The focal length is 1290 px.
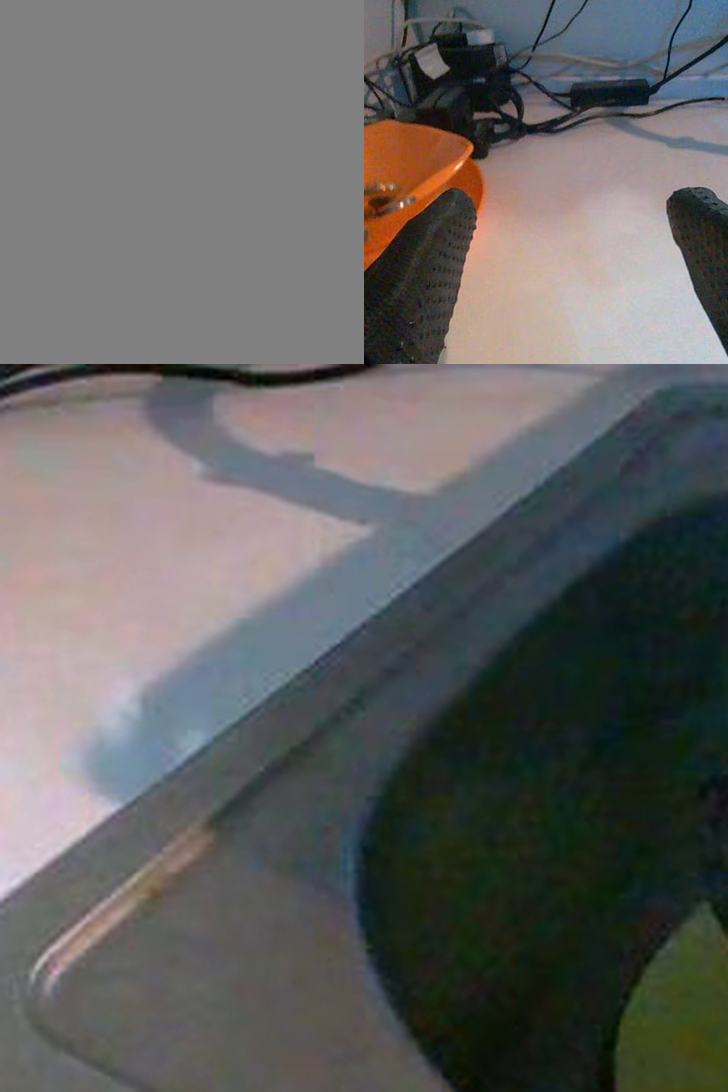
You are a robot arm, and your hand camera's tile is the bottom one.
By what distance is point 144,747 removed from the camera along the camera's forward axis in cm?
29.8

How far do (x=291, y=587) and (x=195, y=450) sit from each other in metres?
0.134

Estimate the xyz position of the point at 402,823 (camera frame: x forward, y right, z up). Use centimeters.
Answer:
(29.1, 0.8, -2.1)

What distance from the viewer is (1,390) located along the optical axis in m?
0.553

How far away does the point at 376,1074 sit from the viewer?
0.693ft

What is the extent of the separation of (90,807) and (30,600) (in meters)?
0.117

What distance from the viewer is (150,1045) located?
214 mm

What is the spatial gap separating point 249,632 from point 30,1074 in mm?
165

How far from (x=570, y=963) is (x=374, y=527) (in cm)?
14.8

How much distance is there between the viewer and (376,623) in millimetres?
347

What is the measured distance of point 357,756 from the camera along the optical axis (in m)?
0.291

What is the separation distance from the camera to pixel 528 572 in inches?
14.86

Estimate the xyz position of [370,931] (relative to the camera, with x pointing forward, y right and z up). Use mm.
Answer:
(251, 1, -39)

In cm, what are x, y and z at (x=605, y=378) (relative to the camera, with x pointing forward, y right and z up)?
(52.0, 9.6, 14.1)

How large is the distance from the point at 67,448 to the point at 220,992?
325 millimetres

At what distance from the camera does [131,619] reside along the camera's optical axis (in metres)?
0.357

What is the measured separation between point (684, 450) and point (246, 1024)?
0.996 feet

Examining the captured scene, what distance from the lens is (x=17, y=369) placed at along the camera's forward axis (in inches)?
21.58
